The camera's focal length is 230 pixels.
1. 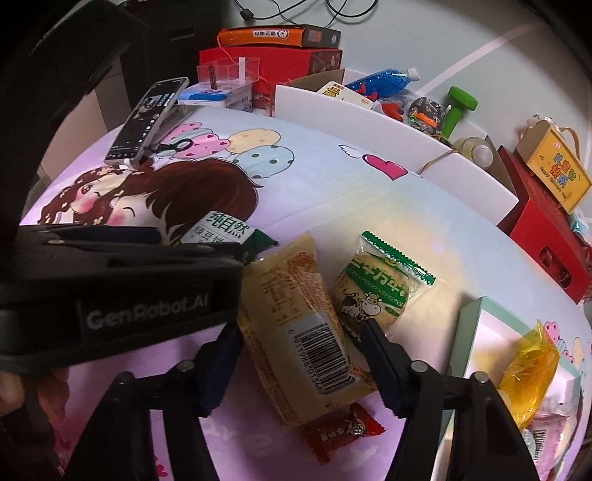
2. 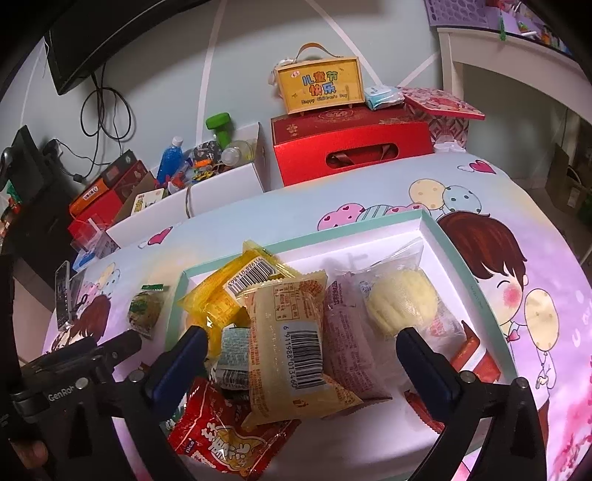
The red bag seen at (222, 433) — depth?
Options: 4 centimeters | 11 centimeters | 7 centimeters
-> 11 centimeters
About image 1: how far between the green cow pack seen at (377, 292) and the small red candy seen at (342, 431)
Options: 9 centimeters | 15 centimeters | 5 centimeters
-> 9 centimeters
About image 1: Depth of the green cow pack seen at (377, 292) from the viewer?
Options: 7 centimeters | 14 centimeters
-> 14 centimeters
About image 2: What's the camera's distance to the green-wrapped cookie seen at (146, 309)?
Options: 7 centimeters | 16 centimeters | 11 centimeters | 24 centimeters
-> 24 centimeters
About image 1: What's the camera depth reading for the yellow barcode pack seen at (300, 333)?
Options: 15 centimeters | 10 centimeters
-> 10 centimeters
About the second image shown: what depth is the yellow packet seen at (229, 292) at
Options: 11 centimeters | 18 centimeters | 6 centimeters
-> 18 centimeters
